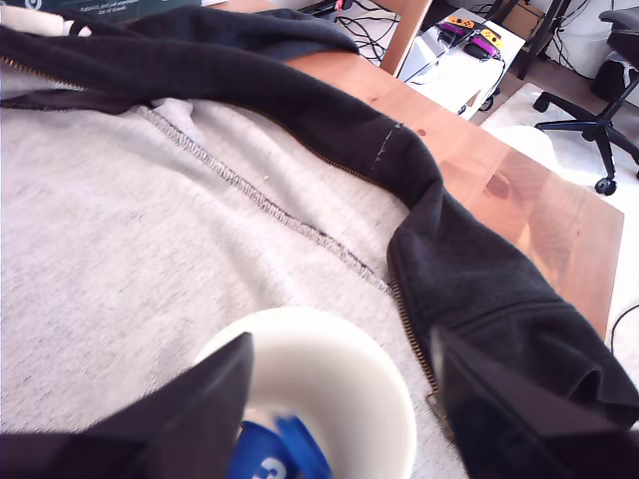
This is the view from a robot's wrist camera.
Input: depth from camera for the soft cloth at <130, 249>
A. 26.5 cm B. 18.2 cm
Output: A.
Input: How far do you reckon the green coffee cup at <329, 390> is from the blue coffee capsule at <275, 449>?
A. 8.0 cm B. 4.0 cm
Output: B.
Input: Are the camera and the blue coffee capsule at <275, 449> separated by more than 34 cm?
A. Yes B. No
Output: B.
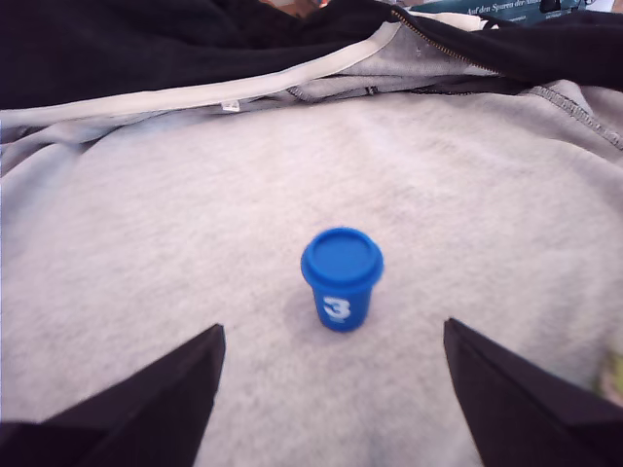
Input: depth from camera for the spot at <215, 422>
A. 28.8 cm B. 17.6 cm
Output: B.
Input: How far do you reckon the spot at <453, 102> is from the blue coffee capsule at <342, 276>?
A. 24.6 cm B. 41.2 cm C. 69.0 cm D. 14.7 cm
Output: A.
Input: Are the camera and the spot at <601, 35> separated by more than 16 cm?
A. Yes B. No
Output: A.
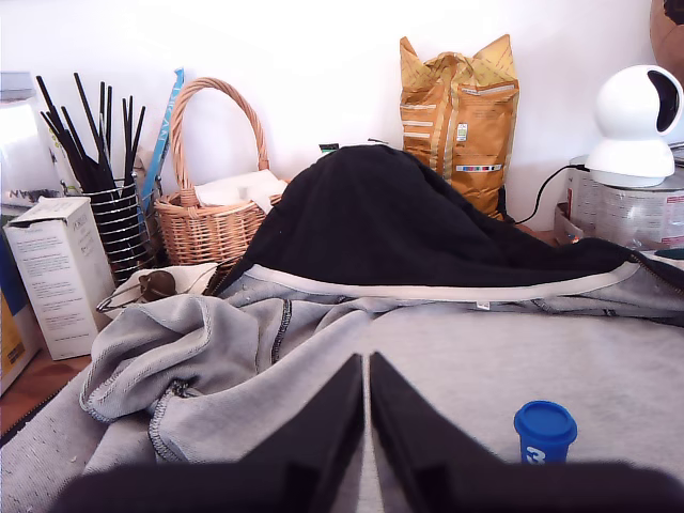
Input: depth from camera for the grey sweatshirt at <322, 354>
A. 46.2 cm B. 15.8 cm C. 22.6 cm D. 32.3 cm
Output: A.
Input: How far do you reckon the wicker basket at <208, 219> is from the blue coffee capsule at <545, 431>?
A. 46.8 cm B. 74.4 cm C. 29.5 cm
Output: A.
Input: Are the camera and the spot at <59, 25> separated by more than 100 cm?
A. No B. Yes
Output: A.
